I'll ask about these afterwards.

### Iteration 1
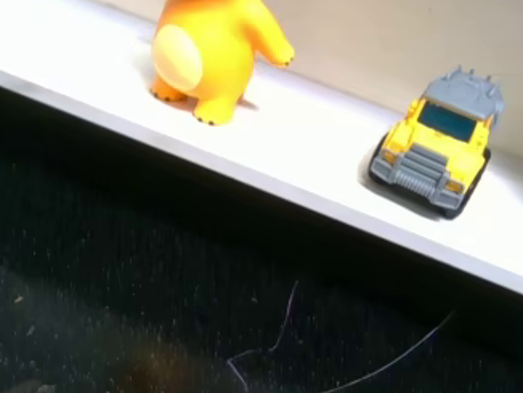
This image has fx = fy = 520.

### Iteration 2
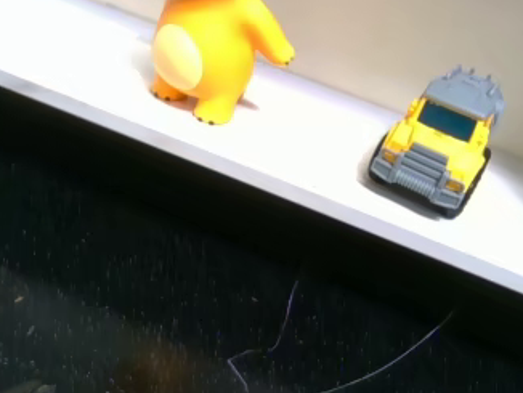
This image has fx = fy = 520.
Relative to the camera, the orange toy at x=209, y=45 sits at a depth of 12.0 inches.
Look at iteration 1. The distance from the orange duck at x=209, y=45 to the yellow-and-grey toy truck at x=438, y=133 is 5.6 inches.
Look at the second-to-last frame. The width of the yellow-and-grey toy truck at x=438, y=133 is 2.1 inches.
